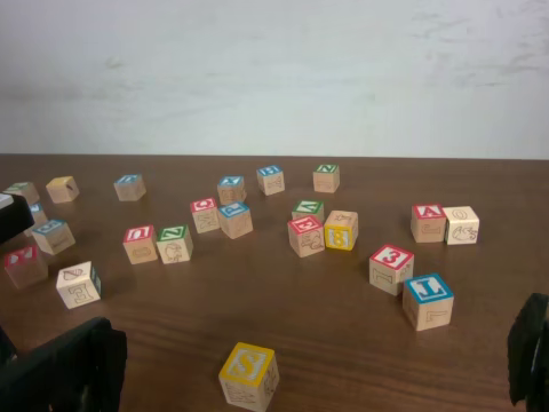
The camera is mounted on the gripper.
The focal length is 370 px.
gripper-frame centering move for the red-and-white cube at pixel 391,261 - 8.3 cm right and 11.5 cm down
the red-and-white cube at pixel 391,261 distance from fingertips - 25.6 cm
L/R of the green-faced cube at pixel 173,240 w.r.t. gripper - Left
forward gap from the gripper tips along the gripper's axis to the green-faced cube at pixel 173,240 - 28.0 cm
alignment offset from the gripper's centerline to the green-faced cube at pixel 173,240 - 13.9 cm left and 13.3 cm down
